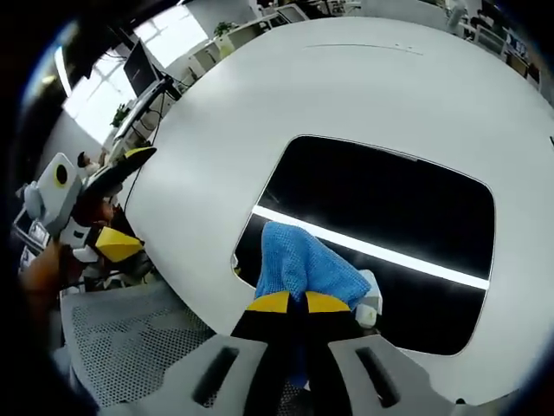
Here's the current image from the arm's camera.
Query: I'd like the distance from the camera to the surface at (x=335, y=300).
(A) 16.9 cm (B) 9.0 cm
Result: B
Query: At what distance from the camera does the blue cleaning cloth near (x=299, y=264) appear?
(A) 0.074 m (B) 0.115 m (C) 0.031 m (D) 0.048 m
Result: B
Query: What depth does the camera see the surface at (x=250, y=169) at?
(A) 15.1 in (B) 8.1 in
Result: B
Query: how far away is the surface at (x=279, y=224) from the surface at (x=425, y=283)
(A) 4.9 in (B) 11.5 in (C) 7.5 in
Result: A
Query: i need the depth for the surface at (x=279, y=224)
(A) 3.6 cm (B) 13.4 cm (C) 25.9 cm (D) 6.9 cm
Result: B
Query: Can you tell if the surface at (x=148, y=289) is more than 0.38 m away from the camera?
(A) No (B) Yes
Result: A
